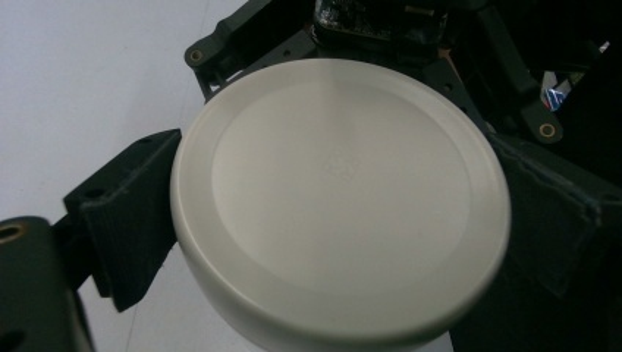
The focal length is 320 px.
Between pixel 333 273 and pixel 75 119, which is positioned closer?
pixel 333 273

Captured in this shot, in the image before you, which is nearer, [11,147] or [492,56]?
[492,56]

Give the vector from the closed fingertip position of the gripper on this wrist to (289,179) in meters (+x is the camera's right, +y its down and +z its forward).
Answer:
(-0.010, 0.005, -0.033)

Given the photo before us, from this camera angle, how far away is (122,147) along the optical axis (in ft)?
0.855

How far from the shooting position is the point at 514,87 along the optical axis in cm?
11.0

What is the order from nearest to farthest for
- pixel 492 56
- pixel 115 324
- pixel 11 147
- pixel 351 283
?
pixel 351 283, pixel 492 56, pixel 115 324, pixel 11 147

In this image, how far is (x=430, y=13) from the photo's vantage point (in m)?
0.113

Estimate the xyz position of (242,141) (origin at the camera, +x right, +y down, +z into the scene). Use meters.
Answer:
(-0.017, -0.009, 0.079)

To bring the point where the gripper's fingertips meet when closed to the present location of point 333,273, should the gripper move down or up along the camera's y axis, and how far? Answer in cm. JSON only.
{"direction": "down", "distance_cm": 2.4}

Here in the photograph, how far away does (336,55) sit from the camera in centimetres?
12.6

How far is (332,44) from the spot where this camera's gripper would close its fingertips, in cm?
5.0

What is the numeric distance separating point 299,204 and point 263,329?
26 mm

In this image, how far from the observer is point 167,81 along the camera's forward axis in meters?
0.307

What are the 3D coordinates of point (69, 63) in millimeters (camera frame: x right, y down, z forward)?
(-233, -109, 304)

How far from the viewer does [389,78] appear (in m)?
0.091

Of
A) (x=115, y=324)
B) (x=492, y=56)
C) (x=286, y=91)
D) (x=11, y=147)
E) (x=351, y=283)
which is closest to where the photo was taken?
(x=351, y=283)

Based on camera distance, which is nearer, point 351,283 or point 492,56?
point 351,283

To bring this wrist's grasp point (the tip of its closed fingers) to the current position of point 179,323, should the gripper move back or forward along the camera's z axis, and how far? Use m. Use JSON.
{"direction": "forward", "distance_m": 0.088}

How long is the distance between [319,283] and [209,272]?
0.021 m

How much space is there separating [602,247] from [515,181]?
2.2 centimetres

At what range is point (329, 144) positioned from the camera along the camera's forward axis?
79 mm

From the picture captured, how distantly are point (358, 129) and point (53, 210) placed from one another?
0.807ft

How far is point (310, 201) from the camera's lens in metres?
0.072

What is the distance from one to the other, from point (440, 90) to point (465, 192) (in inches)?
2.29

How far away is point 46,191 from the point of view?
9.16 inches

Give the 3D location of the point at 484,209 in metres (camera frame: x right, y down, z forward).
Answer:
(0.040, 0.007, 0.072)

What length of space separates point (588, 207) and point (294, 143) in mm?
63
